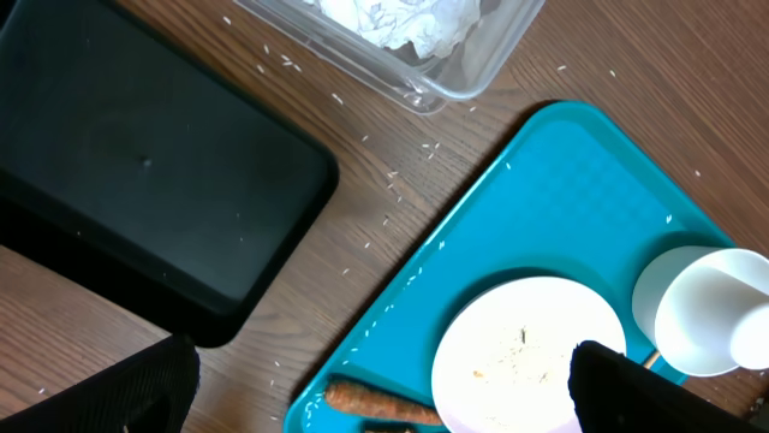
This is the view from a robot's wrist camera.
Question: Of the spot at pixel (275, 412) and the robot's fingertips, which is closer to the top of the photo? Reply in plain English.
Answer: The robot's fingertips are closer to the top edge than the spot at pixel (275, 412).

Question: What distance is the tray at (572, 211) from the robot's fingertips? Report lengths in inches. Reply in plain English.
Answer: The tray at (572, 211) lies roughly 12.2 inches from the fingertips.

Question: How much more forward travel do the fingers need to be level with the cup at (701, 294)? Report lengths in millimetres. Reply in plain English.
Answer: Only counting the approach direction, the cup at (701, 294) is forward of the fingertip plane by 190 millimetres.

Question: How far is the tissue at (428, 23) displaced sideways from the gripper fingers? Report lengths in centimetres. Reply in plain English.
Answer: Measured left/right from the fingertips, the tissue at (428, 23) sits 3.2 centimetres to the right.

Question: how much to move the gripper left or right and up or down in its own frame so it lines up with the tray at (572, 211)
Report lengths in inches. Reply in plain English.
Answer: To line the gripper up with the tray at (572, 211) in its own frame, it should move 6.6 inches to the right and 3.0 inches down.

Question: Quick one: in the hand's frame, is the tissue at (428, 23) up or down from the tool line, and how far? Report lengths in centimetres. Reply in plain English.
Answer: In gripper coordinates, the vertical correction needed to align with the tissue at (428, 23) is 7.4 centimetres up.

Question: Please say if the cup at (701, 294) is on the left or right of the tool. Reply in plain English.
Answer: From the hand's current position, the cup at (701, 294) is to the right.

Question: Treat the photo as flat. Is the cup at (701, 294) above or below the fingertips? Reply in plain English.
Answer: The cup at (701, 294) appears above the fingertips in the photo.

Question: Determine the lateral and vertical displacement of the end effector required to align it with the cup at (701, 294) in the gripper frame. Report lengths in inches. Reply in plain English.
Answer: Aligning the claw with the cup at (701, 294) in the end effector's frame takes 10.3 inches to the right and 5.0 inches down.

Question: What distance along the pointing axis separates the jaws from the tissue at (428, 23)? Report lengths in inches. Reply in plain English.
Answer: The remaining forward travel before the fingers are even with the tissue at (428, 23) is 10.0 inches.

